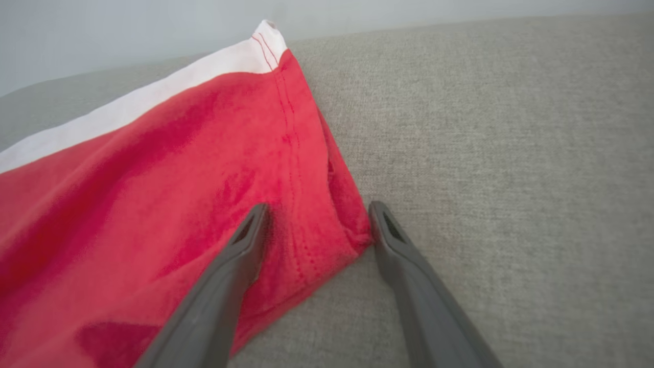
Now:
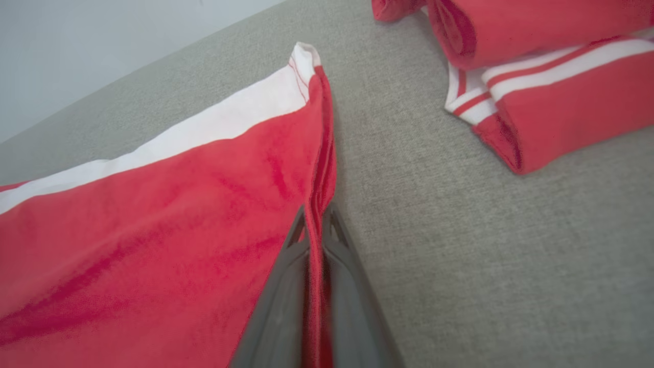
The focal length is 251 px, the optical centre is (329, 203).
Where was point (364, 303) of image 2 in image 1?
on the gripper
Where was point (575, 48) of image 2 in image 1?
out of view
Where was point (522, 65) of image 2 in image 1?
out of view
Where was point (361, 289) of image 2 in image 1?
on the gripper
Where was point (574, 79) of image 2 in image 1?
out of view
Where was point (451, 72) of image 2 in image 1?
out of view
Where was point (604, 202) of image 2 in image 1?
out of view
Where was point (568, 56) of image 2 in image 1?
out of view
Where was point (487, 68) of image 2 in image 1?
out of view
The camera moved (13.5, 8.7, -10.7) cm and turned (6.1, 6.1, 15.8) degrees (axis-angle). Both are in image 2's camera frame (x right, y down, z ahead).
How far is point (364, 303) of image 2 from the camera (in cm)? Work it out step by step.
In image 1: it moves with the camera, so can't triangulate
Depth ~ 6.4 cm
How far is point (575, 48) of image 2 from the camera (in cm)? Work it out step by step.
In image 1: out of view, so can't triangulate
Depth ~ 9.8 cm
